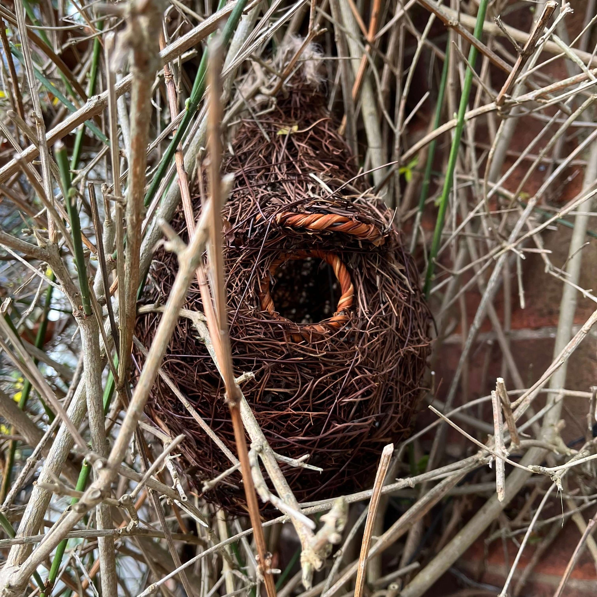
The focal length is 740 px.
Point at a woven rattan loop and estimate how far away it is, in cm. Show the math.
Location: (332, 224)
Edge pixels: (277, 216), (382, 235)
Size in pixels = √((382 − 277)² + (235 − 216)²) = 107 px
Physical size ≈ 4.8 cm
Distance from the camera = focal length × physical size ÷ size in pixels = 740 × 4.8 ÷ 107 = 33.2 cm
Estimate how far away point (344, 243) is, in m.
0.359
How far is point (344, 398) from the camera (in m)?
0.334
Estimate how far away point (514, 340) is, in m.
0.473
